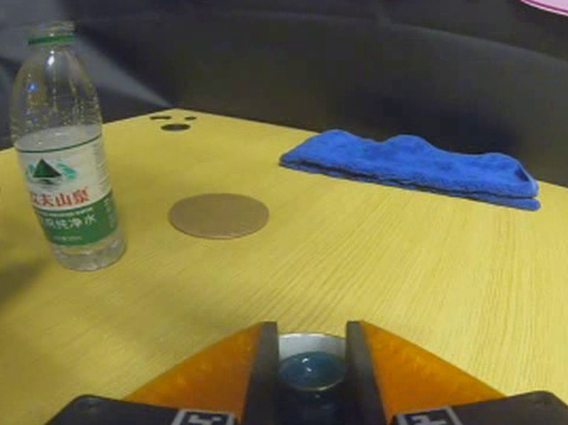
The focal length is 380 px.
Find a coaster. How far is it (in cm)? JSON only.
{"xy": [219, 214], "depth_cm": 42.2}
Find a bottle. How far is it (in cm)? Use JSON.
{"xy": [56, 110], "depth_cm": 21.4}
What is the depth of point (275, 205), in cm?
45.2
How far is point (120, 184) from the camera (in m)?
0.482
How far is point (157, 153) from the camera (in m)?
0.592
